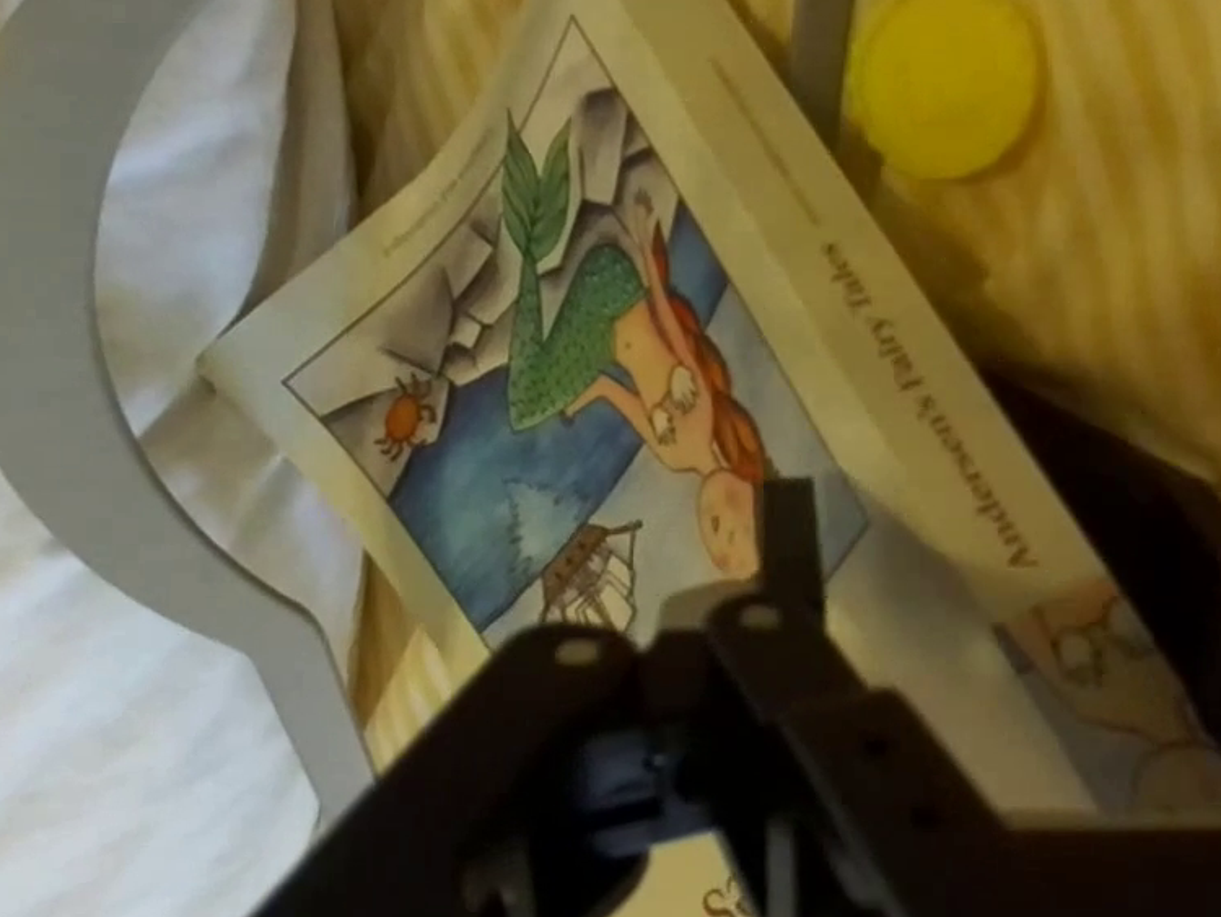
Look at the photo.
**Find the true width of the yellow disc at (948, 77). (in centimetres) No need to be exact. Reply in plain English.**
The width across the yellow disc at (948, 77) works out to 3 cm.

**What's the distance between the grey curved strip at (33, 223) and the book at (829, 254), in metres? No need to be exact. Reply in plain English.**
The real-world distance between the grey curved strip at (33, 223) and the book at (829, 254) is approximately 0.11 m.

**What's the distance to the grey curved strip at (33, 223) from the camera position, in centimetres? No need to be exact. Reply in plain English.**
The z-distance from the camera to the grey curved strip at (33, 223) is 17 cm.

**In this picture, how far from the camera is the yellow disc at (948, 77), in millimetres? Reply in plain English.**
From the viewpoint of this photo, the yellow disc at (948, 77) is 191 mm away.

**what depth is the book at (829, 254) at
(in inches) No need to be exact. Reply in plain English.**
The camera is separated from the book at (829, 254) by 7 in.

